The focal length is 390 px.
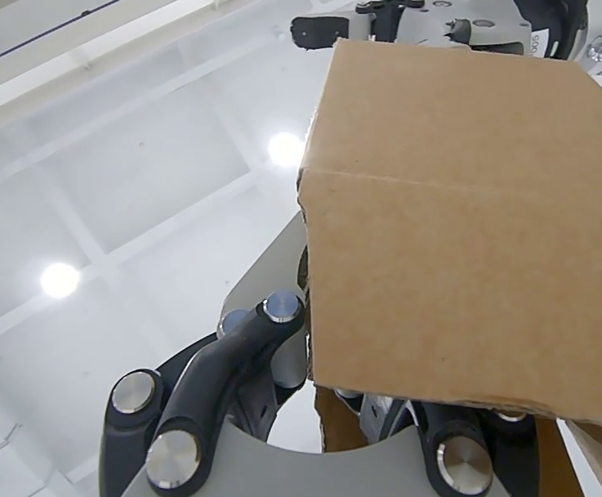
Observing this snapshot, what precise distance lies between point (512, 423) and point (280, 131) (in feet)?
13.10

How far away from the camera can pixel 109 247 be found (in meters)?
4.11

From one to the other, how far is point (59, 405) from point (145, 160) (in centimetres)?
254.0

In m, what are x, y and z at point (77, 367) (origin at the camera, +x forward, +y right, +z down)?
(4.206, -2.193, 1.151)

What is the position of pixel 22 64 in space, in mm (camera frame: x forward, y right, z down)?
(2972, -2146, -1384)

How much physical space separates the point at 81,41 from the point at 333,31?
3566 millimetres

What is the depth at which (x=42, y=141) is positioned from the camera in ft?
12.40

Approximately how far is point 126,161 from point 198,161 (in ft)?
2.21

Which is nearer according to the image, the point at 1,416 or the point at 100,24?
the point at 100,24

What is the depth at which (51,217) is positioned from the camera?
13.052 feet

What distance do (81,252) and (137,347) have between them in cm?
109.8

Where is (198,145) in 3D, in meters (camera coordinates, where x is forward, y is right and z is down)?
(3.894, -1.033, -1.002)

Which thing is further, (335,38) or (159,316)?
(159,316)

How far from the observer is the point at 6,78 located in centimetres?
294.8

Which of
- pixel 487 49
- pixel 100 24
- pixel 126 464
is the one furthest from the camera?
pixel 100 24

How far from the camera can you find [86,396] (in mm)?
4276

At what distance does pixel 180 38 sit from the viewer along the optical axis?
3464 mm

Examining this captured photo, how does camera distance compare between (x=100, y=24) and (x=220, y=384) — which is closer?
(x=220, y=384)

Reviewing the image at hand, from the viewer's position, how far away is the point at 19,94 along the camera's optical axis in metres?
3.25

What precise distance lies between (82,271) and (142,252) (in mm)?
574

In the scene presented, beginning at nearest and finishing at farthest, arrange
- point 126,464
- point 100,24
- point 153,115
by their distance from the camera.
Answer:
point 126,464 → point 100,24 → point 153,115

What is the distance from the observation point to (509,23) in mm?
180

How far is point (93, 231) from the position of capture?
4.04m
